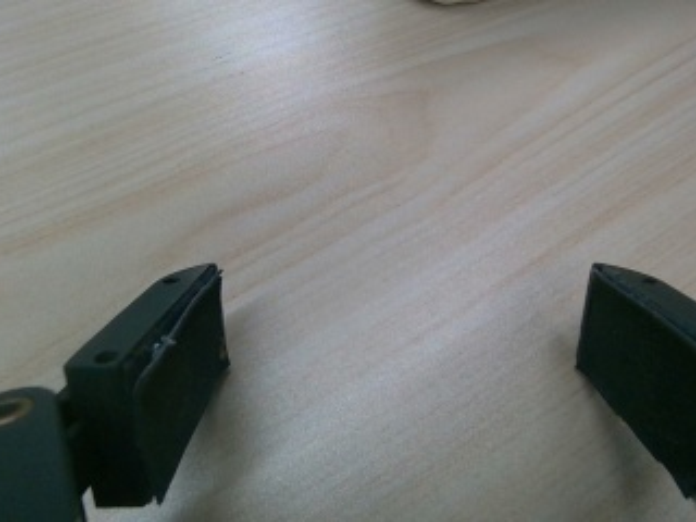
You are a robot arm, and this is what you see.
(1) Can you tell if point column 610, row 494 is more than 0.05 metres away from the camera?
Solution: yep
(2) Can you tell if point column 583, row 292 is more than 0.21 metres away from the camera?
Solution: nope
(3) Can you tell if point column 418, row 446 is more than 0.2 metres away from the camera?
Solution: nope
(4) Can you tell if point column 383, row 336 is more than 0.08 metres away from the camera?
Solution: yep
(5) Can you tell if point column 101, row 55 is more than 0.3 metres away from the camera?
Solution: nope
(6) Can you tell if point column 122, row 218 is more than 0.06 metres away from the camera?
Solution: yep
